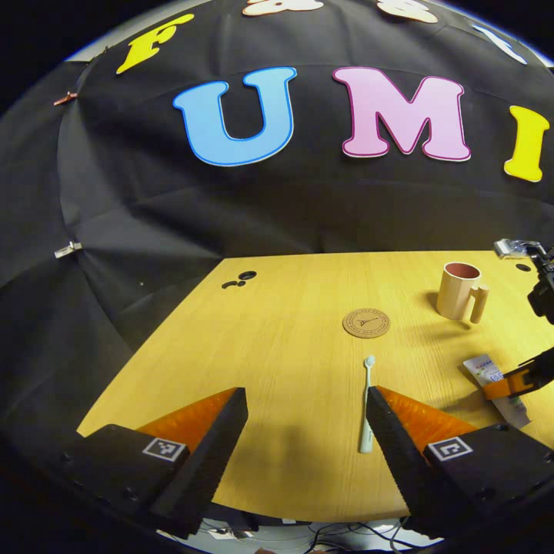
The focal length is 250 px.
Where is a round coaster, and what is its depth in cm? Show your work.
Position in the image: (367, 322)
Edge pixels: (342, 323), (389, 323)
Size in pixels = 389 - 342 = 47 px
Real size ~ 8.9 cm
Depth = focal length * real size / size in pixels = 250 * 8.9 / 47 = 47.3 cm
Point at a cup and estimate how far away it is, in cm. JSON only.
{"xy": [463, 289], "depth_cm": 38.0}
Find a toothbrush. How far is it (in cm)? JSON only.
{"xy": [371, 360], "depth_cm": 35.5}
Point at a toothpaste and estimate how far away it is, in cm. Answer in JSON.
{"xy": [480, 366], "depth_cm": 28.5}
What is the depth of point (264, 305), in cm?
52.5
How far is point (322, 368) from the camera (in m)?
0.354
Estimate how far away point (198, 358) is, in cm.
38.5
